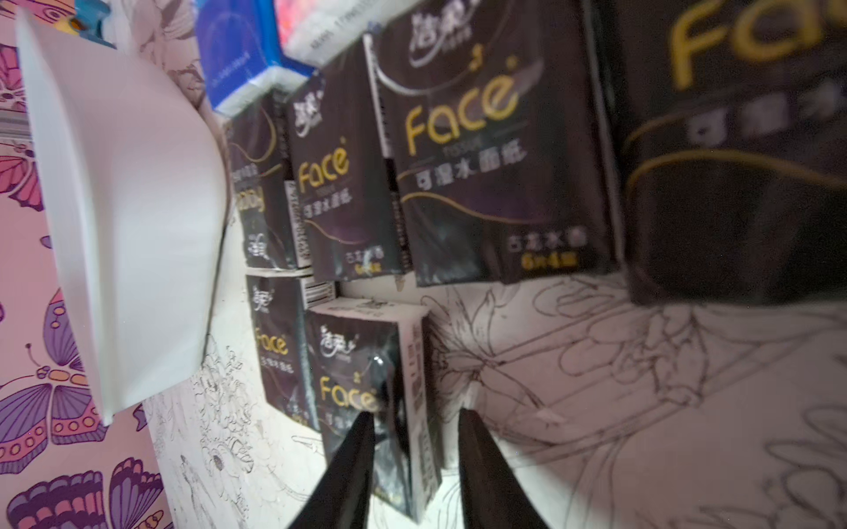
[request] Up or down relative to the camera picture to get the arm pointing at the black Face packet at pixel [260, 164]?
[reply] Up
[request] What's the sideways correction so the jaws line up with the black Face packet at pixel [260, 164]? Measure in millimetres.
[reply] 61 mm to the left
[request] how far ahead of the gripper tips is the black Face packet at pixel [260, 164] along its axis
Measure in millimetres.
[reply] 54 mm
